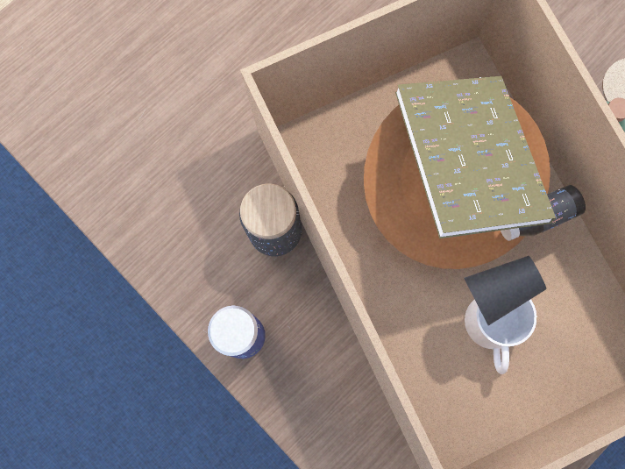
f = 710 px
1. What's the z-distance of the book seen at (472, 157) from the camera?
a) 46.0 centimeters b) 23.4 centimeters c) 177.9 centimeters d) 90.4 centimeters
d)
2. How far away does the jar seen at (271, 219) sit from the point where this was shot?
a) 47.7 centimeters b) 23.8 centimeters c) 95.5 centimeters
c)
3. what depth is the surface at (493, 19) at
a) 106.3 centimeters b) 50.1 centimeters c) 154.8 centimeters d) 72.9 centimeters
a)
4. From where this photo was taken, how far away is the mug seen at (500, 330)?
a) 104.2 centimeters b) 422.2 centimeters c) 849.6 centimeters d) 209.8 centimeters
a)
